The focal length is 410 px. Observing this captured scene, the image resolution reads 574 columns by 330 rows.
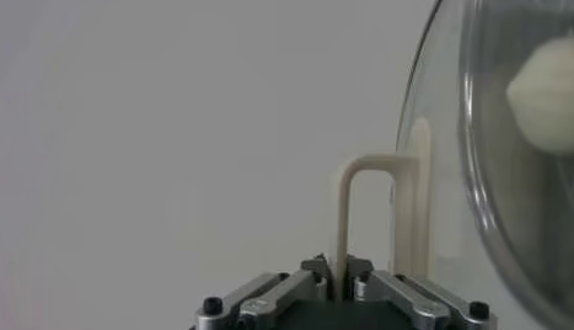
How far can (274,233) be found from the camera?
504mm

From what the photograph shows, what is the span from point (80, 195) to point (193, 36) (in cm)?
24.2

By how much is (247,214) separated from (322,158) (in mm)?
116

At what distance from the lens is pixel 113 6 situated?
50.1 centimetres

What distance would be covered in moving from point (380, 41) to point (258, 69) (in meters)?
0.152

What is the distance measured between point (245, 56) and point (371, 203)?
237 millimetres

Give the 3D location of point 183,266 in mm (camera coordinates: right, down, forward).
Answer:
(-127, 126, 515)

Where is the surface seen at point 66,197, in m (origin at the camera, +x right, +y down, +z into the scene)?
(-0.272, 0.040, 0.524)

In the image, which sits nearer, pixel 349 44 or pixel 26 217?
pixel 349 44

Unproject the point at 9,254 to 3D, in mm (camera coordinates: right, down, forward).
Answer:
(-346, 111, 532)

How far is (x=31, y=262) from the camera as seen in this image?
53.1 cm

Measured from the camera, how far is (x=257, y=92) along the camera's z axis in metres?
0.498

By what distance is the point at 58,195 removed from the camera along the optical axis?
0.525m

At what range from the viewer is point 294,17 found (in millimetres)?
489

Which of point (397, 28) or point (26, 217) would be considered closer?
point (397, 28)

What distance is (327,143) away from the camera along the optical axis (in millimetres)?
494

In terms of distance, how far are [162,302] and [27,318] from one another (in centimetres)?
17.3

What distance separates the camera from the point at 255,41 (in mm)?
494

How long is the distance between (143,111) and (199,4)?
0.482 feet

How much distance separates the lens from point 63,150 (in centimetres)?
52.1
